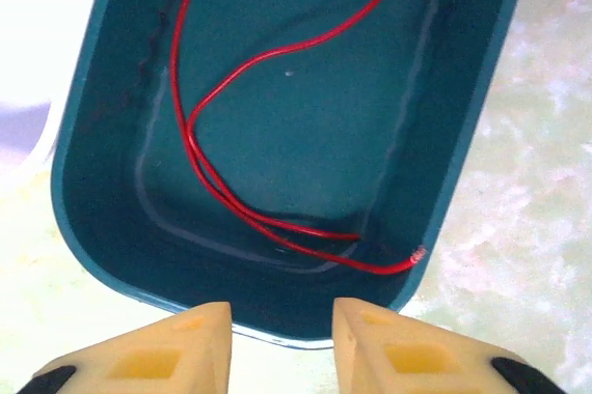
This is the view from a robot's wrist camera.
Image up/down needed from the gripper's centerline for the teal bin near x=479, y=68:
up
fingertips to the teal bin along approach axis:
94 mm
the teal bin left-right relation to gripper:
right
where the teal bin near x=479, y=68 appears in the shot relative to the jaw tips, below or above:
above
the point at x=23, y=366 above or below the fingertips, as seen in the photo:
below
